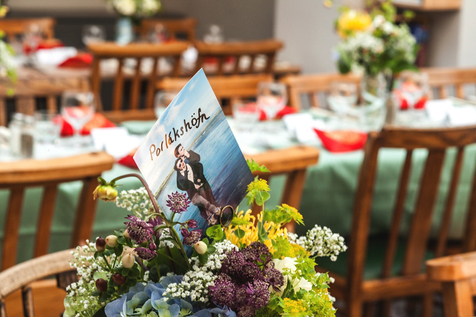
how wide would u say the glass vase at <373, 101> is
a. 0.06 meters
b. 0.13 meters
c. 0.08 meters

c. 0.08 meters

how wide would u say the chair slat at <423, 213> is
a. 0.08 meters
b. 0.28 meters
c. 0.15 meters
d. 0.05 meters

d. 0.05 meters

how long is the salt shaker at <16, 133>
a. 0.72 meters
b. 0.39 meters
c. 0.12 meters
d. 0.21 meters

c. 0.12 meters

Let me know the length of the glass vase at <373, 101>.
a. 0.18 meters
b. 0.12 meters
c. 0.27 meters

a. 0.18 meters

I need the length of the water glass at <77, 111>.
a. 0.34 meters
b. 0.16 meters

b. 0.16 meters

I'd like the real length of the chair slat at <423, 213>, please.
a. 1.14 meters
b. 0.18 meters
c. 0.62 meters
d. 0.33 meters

d. 0.33 meters

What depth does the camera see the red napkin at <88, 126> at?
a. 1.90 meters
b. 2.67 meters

b. 2.67 meters

